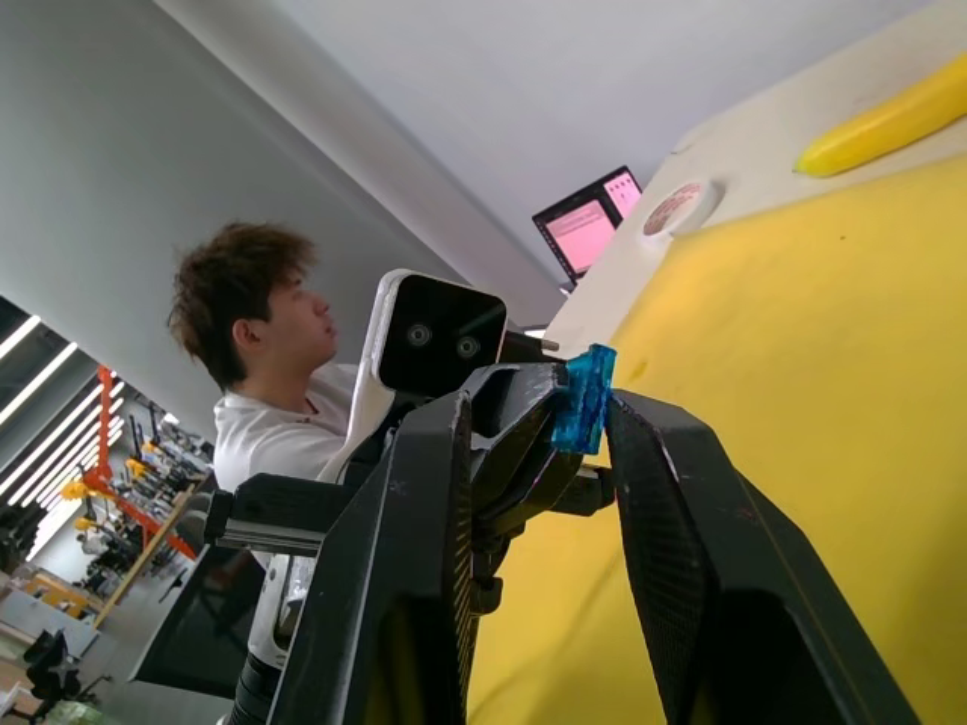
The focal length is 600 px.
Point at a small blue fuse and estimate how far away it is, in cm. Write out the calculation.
Pixel: (582, 397)
Endpoints: (575, 454), (591, 345)
Size in pixels = √((591 - 575)² + (454 - 345)²) = 110 px
Actual size ≈ 2.0 cm
Distance = focal length · actual size / size in pixels = 600 · 2.0 / 110 = 10.9 cm
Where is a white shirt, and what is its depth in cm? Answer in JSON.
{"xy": [272, 429], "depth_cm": 84.9}
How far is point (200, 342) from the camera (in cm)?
87.8
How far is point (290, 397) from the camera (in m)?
0.906
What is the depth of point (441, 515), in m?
0.066
